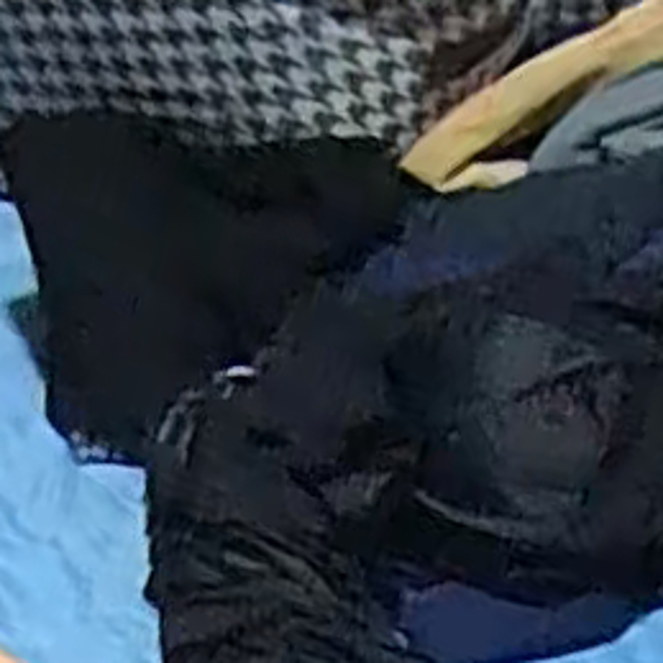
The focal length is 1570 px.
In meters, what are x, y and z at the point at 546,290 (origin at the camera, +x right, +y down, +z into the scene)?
(0.105, -0.019, 0.786)

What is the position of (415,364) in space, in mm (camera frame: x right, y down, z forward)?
(41, 16, 771)

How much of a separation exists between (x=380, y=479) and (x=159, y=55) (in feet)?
1.08

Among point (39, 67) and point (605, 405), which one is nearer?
point (605, 405)

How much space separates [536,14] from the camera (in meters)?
1.19

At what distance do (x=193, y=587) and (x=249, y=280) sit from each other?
0.23m

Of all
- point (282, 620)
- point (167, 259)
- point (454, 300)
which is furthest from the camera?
point (167, 259)

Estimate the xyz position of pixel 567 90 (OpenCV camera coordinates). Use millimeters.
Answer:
(134, -137, 930)

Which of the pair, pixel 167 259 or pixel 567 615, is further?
pixel 167 259

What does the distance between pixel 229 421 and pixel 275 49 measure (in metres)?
0.23

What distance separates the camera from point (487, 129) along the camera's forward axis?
0.94 meters

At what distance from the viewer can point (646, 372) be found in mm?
715

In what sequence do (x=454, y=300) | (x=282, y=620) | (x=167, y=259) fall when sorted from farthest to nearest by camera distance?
(x=167, y=259), (x=454, y=300), (x=282, y=620)

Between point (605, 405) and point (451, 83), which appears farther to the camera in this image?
point (451, 83)

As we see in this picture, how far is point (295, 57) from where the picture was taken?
90.8cm

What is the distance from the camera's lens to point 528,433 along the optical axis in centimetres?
72.6

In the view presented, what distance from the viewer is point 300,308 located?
0.85m

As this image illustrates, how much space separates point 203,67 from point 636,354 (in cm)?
33.3

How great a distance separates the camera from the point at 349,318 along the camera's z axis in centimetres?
83.2

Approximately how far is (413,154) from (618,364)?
27.4cm

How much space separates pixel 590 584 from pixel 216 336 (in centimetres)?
25.8

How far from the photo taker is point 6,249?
1019 millimetres

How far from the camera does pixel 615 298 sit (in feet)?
2.51
